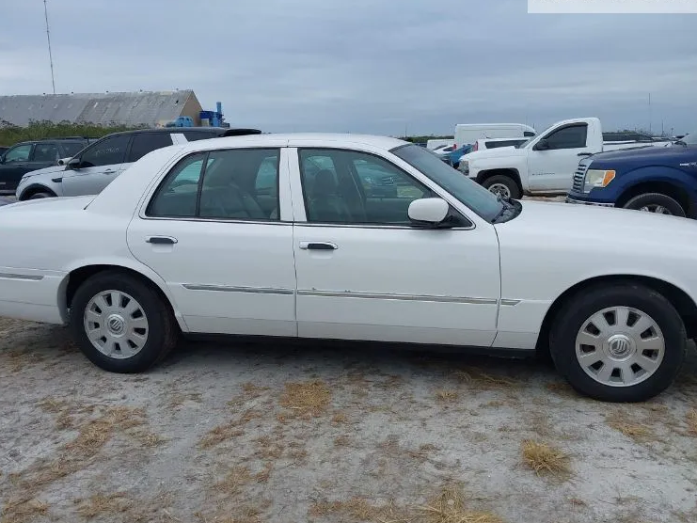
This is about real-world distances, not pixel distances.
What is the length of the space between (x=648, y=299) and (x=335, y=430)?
1907mm

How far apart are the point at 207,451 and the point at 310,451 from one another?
1.78 feet

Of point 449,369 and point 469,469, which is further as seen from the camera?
point 449,369

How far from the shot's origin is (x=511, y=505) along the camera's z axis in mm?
2920

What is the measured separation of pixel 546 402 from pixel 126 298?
2.80 m

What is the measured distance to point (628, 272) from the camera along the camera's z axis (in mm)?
3747

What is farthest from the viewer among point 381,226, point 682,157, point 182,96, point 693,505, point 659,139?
point 182,96

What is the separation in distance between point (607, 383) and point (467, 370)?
3.02 feet

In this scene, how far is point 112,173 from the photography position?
439 inches

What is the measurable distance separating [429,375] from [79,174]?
9.25 metres

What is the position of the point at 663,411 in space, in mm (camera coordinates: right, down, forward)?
(1807, 861, 3790)

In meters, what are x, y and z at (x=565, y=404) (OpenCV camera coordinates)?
(1.28, 0.84, 3.90)

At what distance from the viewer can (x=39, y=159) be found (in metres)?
18.5

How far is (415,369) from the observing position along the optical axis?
4.50m

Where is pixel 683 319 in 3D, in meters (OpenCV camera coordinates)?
(2.00, 0.35, 3.94)

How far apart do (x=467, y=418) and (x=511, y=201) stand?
5.84 ft

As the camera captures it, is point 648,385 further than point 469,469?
Yes

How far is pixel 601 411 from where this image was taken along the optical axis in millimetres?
3797

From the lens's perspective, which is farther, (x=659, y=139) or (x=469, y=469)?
(x=659, y=139)

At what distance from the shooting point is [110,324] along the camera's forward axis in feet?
14.9

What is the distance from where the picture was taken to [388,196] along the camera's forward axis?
4156 millimetres

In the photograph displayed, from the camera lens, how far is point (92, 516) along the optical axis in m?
2.93

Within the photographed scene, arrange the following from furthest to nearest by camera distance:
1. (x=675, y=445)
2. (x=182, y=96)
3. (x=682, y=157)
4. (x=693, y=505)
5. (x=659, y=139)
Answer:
(x=182, y=96)
(x=659, y=139)
(x=682, y=157)
(x=675, y=445)
(x=693, y=505)
